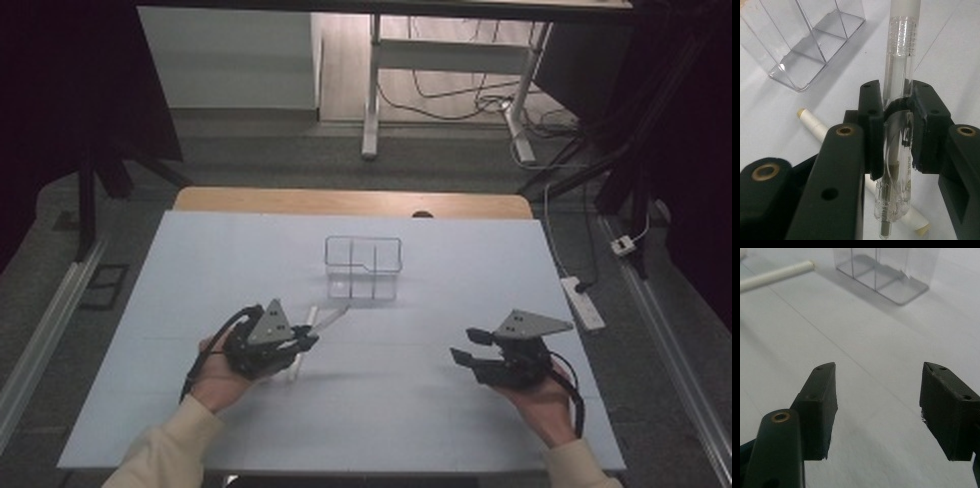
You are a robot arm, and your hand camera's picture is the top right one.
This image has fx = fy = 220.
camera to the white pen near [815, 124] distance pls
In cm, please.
It's about 19.6 cm away.
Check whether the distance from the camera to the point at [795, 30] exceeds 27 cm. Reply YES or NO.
NO
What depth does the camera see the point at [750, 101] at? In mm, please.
I'd estimate 243 mm.
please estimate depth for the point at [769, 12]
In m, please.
Maybe 0.168 m.
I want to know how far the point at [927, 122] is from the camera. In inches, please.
It's about 3.2 in away.
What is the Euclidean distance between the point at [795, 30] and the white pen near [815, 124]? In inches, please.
Looks like 3.3 in.
